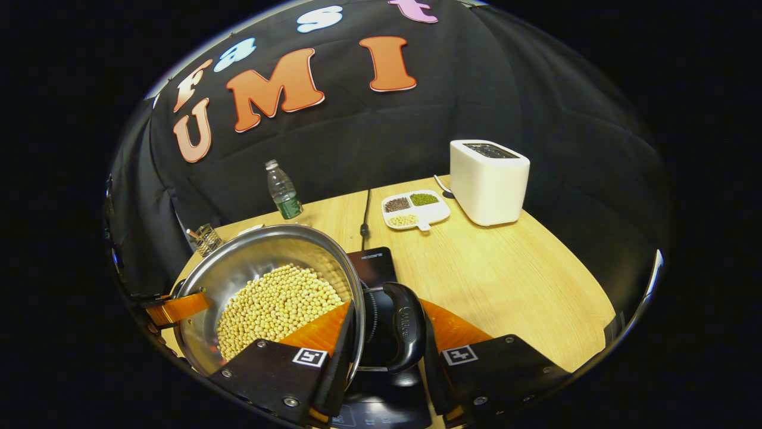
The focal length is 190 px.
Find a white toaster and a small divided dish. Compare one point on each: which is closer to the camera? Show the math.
White toaster: at (488, 167), depth ~ 27.3 cm
Small divided dish: at (432, 212), depth ~ 42.7 cm
Compare the depths: 27.3 < 42.7
Answer: white toaster
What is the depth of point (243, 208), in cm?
68.6
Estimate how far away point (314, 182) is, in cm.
68.1
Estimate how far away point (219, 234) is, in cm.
61.5
